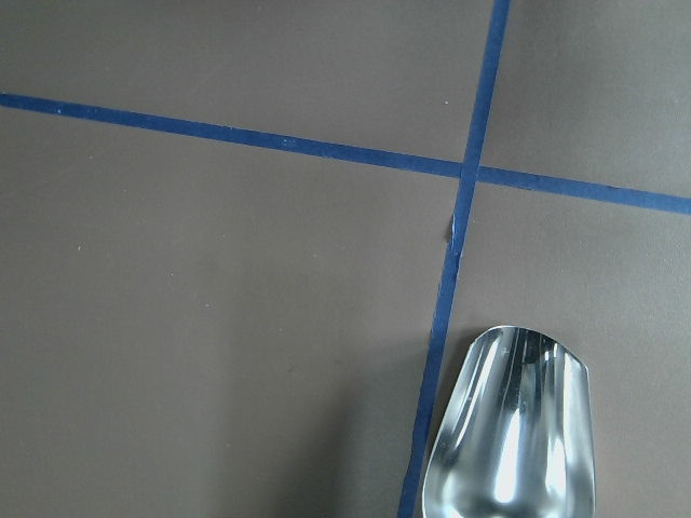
[request] Quick one: depth of the spot at pixel <271, 477>? Give it in mm. A rough figure will do.
[reply] About 340 millimetres from the camera.
[request] Less than 400 millimetres from the camera: is that where the spot at pixel <590, 274> is? Yes or no?
[reply] Yes
[request] What's the distance between the spot at pixel <85, 202> and the spot at pixel <197, 227>? Give it in mm. A rough figure will do.
[reply] Close to 84 millimetres.
[request] Work out how far the spot at pixel <106, 220> is from the camera's viewpoint. Give it in mm. A rough figure will do.
[reply] It's roughly 350 millimetres from the lens.
[request] In this image, is the spot at pixel <469, 308> over 100 millimetres away from the camera? Yes or no?
[reply] Yes
[request] distance camera the spot at pixel <81, 468>
Give it in mm. A rough figure will do.
[reply] Somewhere near 357 millimetres.
[request] what depth is the spot at pixel <85, 202> at
Give it in mm. A rough figure will do.
[reply] Roughly 351 millimetres from the viewpoint.
[request] How far is the spot at pixel <590, 274> to the spot at pixel <106, 220>? Give it in mm. A rough figure will do.
[reply] About 325 millimetres, straight-line.
